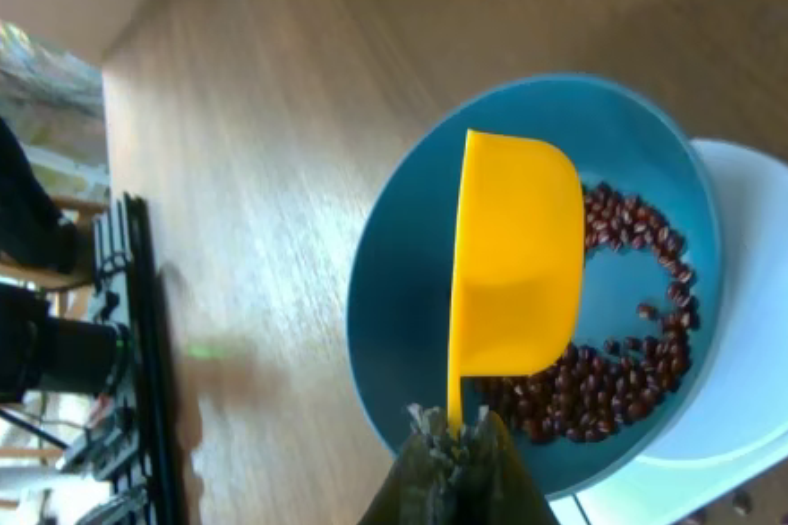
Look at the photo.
TCP lateral offset to the yellow scoop: right: 1.1 centimeters
TCP lateral offset to the bowl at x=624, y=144: right: 6.8 centimeters
TCP lateral offset to the white scale at x=779, y=378: right: 11.6 centimeters
gripper advance to level with the yellow scoop: 4.6 centimeters
